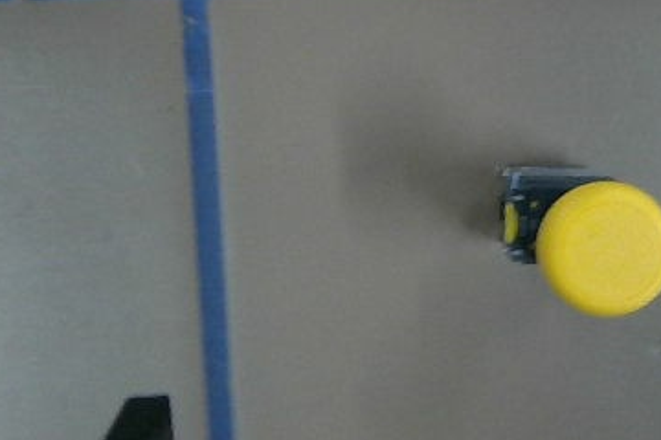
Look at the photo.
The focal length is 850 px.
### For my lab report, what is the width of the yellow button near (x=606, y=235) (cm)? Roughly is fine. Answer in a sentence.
The span of the yellow button near (x=606, y=235) from edge to edge is 4 centimeters.

